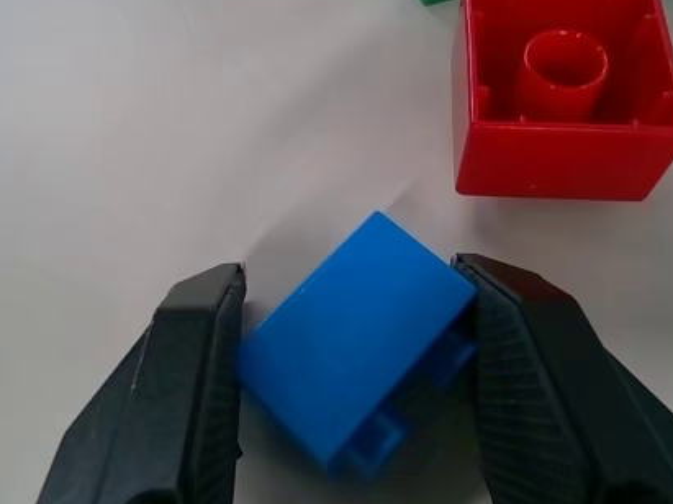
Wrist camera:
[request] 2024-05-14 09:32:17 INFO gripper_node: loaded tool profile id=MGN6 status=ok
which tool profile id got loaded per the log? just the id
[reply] MGN6
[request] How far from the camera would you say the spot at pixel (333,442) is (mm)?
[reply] Roughly 83mm.
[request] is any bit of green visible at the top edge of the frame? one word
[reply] Yes
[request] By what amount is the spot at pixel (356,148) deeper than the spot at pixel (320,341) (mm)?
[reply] It's 32mm deeper.
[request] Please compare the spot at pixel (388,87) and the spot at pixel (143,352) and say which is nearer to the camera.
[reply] The nearer one is the spot at pixel (143,352).
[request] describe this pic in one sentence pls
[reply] Two black gripper fingers are on either side of a blue toy block over a pale surface, with an upturned red block at the upper right and a sliver of something green at the top edge.
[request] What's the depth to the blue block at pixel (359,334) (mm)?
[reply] About 85mm.
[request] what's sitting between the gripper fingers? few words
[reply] A blue block
